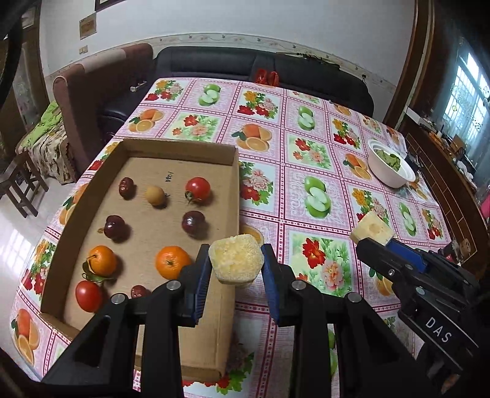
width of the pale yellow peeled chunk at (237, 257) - 3 centimeters
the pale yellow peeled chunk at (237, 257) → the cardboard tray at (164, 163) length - 24 centimeters
